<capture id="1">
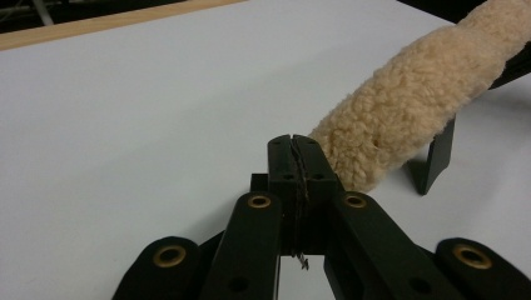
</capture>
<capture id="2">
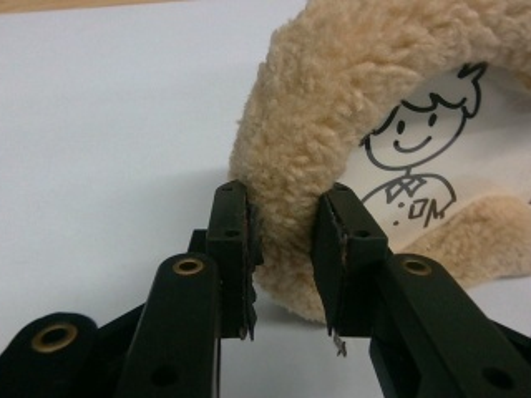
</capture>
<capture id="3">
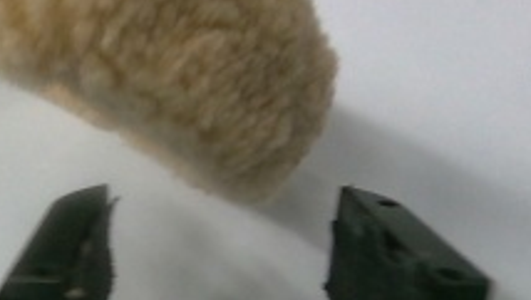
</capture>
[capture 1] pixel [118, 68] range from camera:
0.281 metres
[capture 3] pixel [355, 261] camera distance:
0.093 metres
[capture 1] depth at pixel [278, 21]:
0.402 metres
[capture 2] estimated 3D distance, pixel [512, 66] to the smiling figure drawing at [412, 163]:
0.040 metres
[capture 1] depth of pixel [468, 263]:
0.055 metres
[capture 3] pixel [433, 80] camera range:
0.166 metres
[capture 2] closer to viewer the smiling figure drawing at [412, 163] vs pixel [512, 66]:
pixel [512, 66]
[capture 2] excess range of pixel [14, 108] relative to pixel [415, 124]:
0.107 metres
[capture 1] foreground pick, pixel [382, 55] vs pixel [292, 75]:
pixel [292, 75]
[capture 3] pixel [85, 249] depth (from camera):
0.076 metres
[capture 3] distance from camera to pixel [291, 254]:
0.142 metres
